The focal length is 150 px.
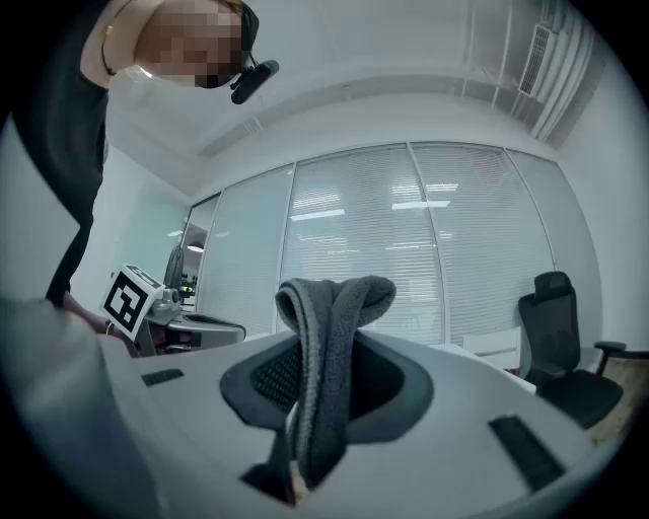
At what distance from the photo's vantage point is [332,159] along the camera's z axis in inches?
48.70

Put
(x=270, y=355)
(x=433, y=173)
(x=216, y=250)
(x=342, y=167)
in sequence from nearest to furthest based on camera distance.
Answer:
(x=270, y=355) < (x=433, y=173) < (x=342, y=167) < (x=216, y=250)

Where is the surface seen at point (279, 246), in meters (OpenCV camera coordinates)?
(-0.392, -0.067, 1.132)

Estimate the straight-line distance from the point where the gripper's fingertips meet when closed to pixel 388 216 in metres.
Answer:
0.997

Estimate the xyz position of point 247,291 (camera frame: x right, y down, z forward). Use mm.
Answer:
(-664, 289, 1121)

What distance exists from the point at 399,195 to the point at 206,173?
9.647ft

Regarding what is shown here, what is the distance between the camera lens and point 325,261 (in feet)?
3.320

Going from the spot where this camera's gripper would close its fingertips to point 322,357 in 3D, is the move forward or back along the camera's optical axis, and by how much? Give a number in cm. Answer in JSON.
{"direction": "back", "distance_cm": 3.4}

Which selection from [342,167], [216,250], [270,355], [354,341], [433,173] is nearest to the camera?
[270,355]

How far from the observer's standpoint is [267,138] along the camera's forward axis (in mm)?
1655

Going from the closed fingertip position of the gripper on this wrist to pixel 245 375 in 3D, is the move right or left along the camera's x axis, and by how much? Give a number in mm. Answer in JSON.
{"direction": "left", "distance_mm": 26}

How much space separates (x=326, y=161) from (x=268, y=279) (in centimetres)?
112.5

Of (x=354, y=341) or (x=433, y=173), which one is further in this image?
(x=433, y=173)

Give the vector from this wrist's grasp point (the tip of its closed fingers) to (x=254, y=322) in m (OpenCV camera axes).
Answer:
(-0.578, 0.463, 0.933)

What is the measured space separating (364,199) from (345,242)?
356 mm

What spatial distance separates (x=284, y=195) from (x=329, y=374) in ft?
4.581

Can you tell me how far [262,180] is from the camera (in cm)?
142.5

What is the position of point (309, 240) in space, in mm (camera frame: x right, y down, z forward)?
(-148, -107, 1082)

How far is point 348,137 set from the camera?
123.7 cm

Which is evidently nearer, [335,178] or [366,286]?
[366,286]

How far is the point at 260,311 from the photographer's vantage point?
1045 mm

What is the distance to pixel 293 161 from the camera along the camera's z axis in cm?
134.0

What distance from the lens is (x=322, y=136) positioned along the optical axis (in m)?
1.340

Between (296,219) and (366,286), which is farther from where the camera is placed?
(296,219)

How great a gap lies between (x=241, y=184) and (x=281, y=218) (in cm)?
86.9

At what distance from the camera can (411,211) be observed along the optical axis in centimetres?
92.8

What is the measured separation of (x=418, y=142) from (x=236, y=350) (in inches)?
63.71
